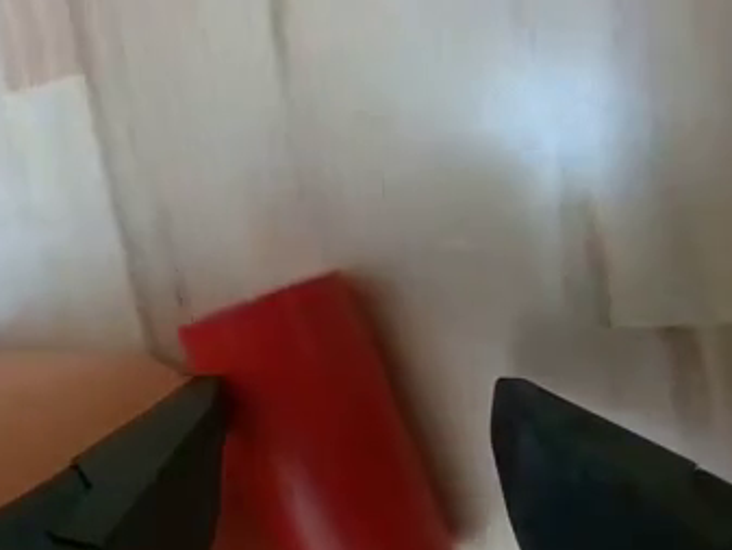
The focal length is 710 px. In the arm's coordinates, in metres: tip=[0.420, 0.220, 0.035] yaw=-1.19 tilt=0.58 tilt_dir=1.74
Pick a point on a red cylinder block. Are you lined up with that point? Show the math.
Red cylinder block: at (326, 468)
Spot straight below the gripper: (371, 406)
Offset right in the image ≈ -0.004 m
Offset up in the image ≈ -0.009 m
Image right, in the arm's axes = (cos(yaw), sin(yaw)) = (cos(-1.19), sin(-1.19)) = (0.372, -0.928)
Image up, in the arm's axes = (-sin(yaw), cos(yaw)) = (0.928, 0.372)
Move = offset right * image right + offset up * image up = -0.004 * (0.372, -0.928) + (-0.009) * (0.928, 0.372) = (-0.010, 0.000) m
New position = tip + move = (0.420, 0.220) + (-0.010, 0.000) = (0.410, 0.220) m
Length of the move = sqrt((-0.010)^2 + 0.000^2) = 0.010 m
Lined up (within 0.02 m)? 0.010 < 0.02, so yes
